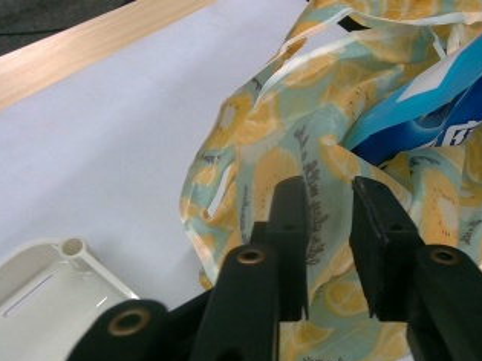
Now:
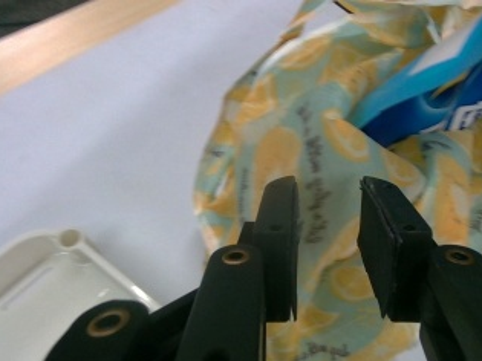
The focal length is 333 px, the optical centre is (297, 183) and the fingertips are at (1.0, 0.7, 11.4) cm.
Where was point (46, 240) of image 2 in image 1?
[49, 249]
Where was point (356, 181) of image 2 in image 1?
[349, 197]
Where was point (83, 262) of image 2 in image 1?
[84, 270]
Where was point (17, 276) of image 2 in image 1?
[19, 283]
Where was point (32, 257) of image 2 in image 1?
[35, 265]
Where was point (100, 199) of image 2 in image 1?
[101, 209]
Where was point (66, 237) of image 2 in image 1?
[68, 246]
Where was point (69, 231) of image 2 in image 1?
[72, 240]
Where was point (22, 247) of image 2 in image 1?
[25, 254]
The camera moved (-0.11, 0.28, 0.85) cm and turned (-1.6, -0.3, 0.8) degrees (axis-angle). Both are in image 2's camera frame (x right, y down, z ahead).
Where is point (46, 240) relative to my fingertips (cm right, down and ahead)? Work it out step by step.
Match in image 1: (49, 249)
Lens distortion: small
With the camera's turn undone = (49, 249) rotated by (1.6, 0.3, -0.8) degrees = (54, 243)
Shift in x = 54 - 46 = 8 px, too small to triangulate
Estimated depth ≈ 22.6 cm
Right of the camera ≈ -17.2 cm
Down from the camera ≈ 3.9 cm
Offset = (right, down, depth) - fingertips = (-17.2, 3.9, 22.6) - (1.0, 0.7, 11.4) = (-18.2, 3.2, 11.2) cm
Between the fingers? no
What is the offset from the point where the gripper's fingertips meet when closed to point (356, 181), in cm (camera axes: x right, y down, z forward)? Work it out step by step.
Match in image 1: (349, 197)
Lens distortion: small
With the camera's turn undone = (349, 197) rotated by (1.6, 0.3, -0.8) degrees = (351, 187)
Shift in y = 187 - 181 = 6 px, too small to triangulate
Estimated depth ≈ 11.4 cm
Right of the camera = (x - centre x) * depth / focal length = (356 - 297) * 11.4 / 333 = 2.0 cm
Down from the camera = (y - centre y) * depth / focal length = (181 - 183) * 11.4 / 333 = -0.1 cm
Offset = (right, down, depth) - fingertips = (2.0, -0.1, 11.4) - (1.0, 0.7, 11.4) = (1.0, -0.8, 0.0) cm
Between the fingers? yes
